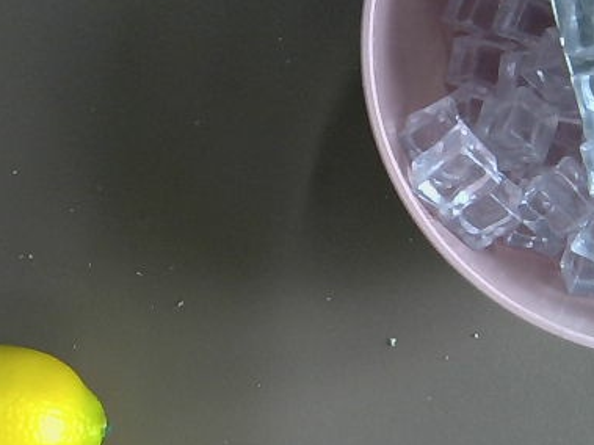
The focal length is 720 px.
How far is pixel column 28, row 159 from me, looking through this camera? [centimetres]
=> approximately 33.4 cm
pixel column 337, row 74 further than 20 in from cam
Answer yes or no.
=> no
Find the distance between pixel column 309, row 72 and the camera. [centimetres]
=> approximately 32.8 cm
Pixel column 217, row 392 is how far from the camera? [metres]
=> approximately 0.338 m
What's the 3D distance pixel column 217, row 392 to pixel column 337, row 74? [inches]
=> approximately 6.2 in
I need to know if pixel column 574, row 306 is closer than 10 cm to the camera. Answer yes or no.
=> no
